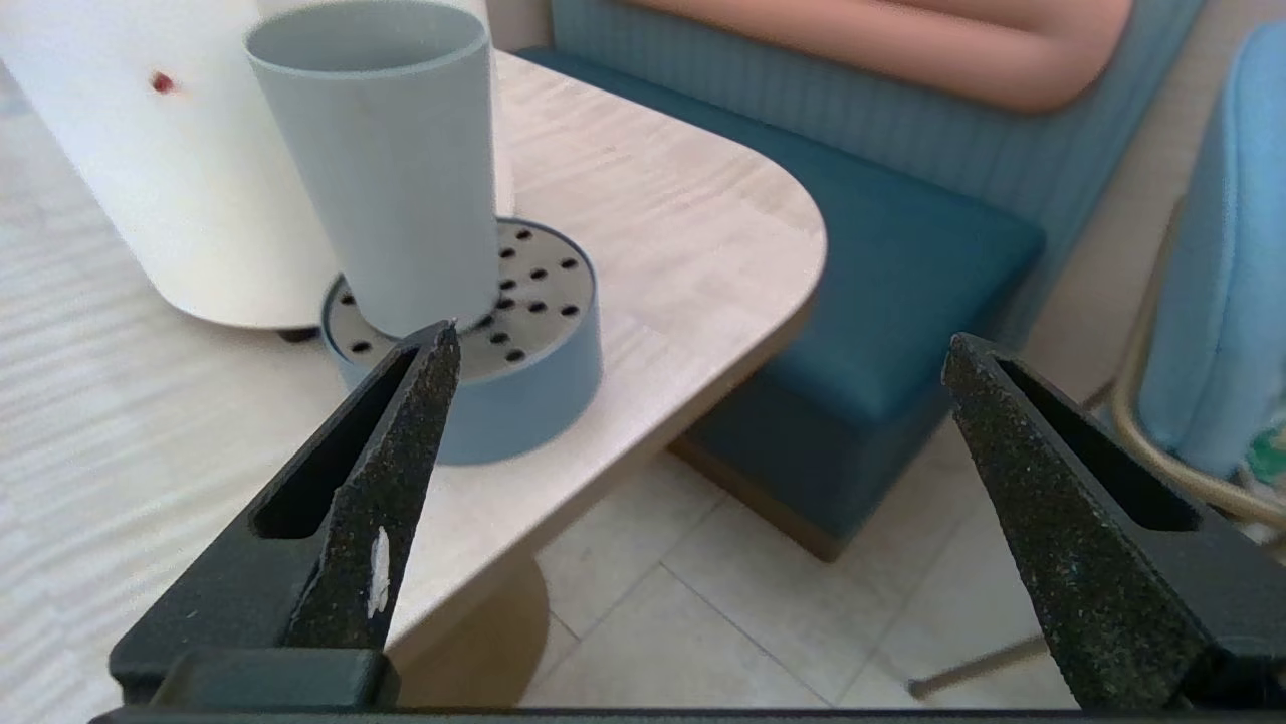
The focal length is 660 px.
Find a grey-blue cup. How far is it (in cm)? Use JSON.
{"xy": [417, 167], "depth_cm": 21.9}
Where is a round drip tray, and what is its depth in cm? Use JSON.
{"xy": [528, 348], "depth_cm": 27.1}
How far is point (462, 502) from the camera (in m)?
0.27
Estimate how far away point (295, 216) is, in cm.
28.6
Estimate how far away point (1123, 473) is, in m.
0.09
